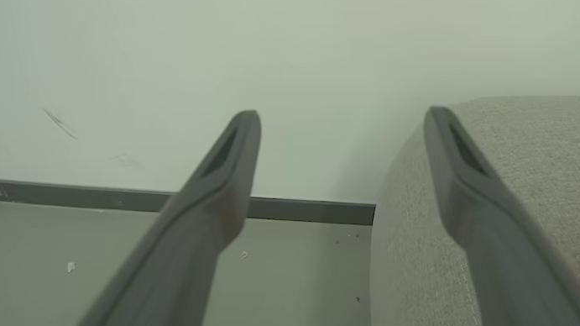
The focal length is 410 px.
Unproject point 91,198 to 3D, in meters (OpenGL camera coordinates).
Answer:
(-0.320, -0.056, -0.706)

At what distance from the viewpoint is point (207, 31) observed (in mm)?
478

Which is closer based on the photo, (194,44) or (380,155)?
(194,44)

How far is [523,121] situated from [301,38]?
0.827 ft

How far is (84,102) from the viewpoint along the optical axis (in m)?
0.575

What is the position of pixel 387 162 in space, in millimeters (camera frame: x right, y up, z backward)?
(134, 0, -578)

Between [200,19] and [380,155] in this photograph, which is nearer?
[200,19]

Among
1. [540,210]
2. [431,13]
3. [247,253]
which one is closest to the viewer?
[540,210]

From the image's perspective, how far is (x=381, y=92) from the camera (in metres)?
0.502

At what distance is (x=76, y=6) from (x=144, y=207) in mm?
335

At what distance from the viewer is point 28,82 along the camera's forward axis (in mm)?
565

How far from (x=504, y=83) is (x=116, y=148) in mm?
533

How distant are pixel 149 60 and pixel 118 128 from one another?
13.3cm

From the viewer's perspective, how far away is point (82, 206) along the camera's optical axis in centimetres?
71.6

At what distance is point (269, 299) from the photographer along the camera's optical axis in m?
0.592

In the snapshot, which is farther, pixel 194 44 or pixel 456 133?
pixel 194 44

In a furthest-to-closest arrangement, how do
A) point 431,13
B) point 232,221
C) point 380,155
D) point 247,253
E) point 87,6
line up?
1. point 247,253
2. point 380,155
3. point 87,6
4. point 431,13
5. point 232,221

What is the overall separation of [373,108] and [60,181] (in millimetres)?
508

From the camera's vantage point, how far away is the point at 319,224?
67.6 centimetres

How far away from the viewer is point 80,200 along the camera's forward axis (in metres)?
0.710

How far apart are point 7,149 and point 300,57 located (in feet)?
1.594

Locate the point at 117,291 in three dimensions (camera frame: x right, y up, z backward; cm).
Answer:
(-2.6, -1.9, -6.8)

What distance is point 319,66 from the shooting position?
1.601ft
